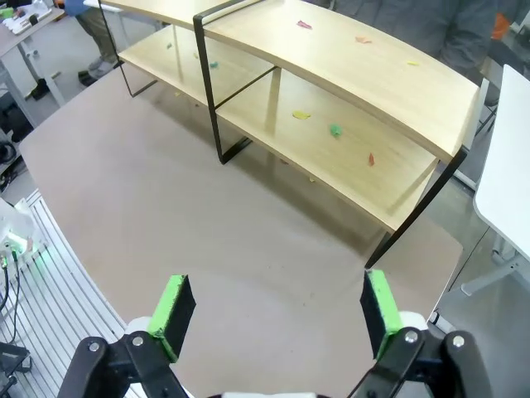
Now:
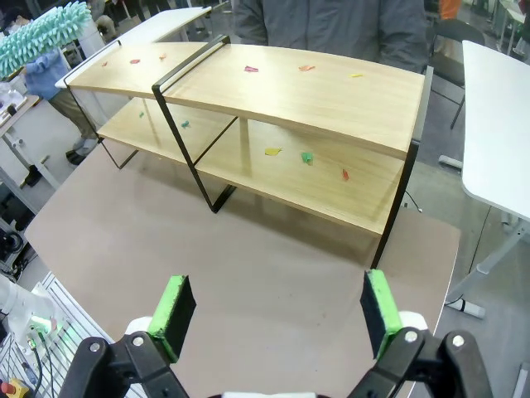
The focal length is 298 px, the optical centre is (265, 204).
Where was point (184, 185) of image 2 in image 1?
[196, 127]
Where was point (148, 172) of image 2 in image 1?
[162, 107]
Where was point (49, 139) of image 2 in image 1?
[64, 56]
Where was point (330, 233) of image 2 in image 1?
[336, 214]
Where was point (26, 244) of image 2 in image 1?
[19, 157]
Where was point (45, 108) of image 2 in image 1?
[67, 24]
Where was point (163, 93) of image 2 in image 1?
[204, 25]
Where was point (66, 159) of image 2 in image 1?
[77, 79]
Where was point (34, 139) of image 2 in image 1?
[49, 53]
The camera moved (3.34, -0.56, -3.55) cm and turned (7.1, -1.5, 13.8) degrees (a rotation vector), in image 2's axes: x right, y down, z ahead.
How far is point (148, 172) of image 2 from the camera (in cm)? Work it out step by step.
Same point in image 1: (162, 107)
Lens distortion: too large to triangulate
Depth by eye ~ 86.0 cm
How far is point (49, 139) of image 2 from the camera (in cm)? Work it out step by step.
Same point in image 1: (64, 56)
Lens distortion: too large to triangulate
Depth by eye ~ 285.1 cm
